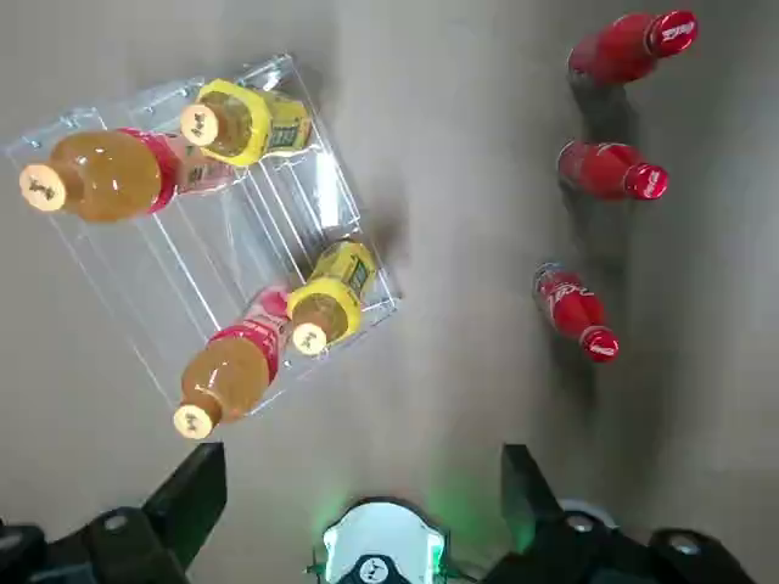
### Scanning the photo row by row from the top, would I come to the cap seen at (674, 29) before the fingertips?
Yes.

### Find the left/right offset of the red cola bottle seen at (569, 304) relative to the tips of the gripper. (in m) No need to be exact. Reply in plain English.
Approximately 0.18 m to the right.

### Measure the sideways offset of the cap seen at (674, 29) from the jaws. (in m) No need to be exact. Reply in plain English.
Approximately 0.20 m to the right.

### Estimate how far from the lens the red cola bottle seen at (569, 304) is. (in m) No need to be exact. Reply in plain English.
It's roughly 0.47 m from the lens.

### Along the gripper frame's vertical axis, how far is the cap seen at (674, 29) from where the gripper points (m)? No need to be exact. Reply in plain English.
Just 0.21 m up.

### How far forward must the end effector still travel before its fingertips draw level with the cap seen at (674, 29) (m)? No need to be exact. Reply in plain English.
Approximately 0.20 m.

